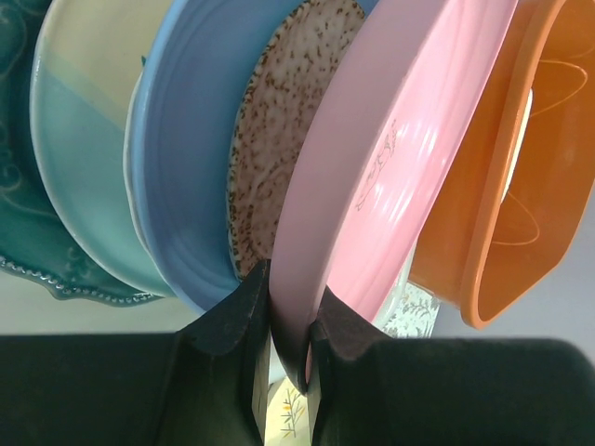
Between the spot at x=153, y=140 and the spot at x=438, y=18, the one lying at greater depth is the spot at x=153, y=140.
The distance separating the spot at x=312, y=196 and the spot at x=153, y=140 is roughly 73 mm.
A string stretched from the spot at x=30, y=72 to the spot at x=63, y=324 would measure 127 mm.
When the spot at x=30, y=72 and the spot at x=475, y=179 are compared by distance to the camera, the closer is the spot at x=30, y=72.
The spot at x=312, y=196 appears at a camera distance of 92 mm.
Checking the spot at x=568, y=332 against the spot at x=63, y=324, the farther from the camera turns out to be the spot at x=568, y=332.
The actual distance between the spot at x=438, y=18 and the spot at x=568, y=332 is close to 708 mm.
